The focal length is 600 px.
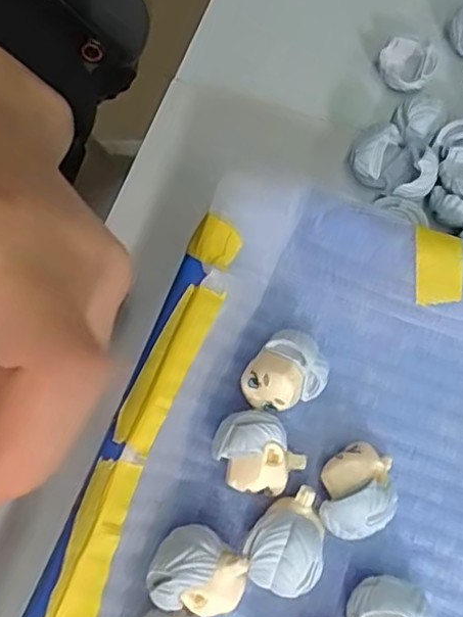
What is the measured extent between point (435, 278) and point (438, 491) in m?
0.071

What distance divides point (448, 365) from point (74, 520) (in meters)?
0.130

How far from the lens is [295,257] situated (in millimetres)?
211

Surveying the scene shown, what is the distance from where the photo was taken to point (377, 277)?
0.202m

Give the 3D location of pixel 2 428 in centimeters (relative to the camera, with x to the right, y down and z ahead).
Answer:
(-4.2, 2.2, 12.1)

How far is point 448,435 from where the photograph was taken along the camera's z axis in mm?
199

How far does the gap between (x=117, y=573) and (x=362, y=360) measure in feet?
0.336

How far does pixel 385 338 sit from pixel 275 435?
0.055 metres

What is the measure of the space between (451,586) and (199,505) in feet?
0.278

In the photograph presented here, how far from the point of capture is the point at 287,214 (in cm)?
20.2

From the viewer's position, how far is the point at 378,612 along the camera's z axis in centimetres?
17.0

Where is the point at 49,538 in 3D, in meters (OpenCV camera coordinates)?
(-0.058, 0.077, 0.215)

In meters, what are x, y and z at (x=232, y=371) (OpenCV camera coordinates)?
(0.002, 0.021, 0.206)

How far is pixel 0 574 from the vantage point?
21.2 centimetres

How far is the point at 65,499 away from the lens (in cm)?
21.4

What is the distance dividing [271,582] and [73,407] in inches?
3.64

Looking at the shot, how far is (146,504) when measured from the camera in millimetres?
191

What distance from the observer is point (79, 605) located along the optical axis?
181mm
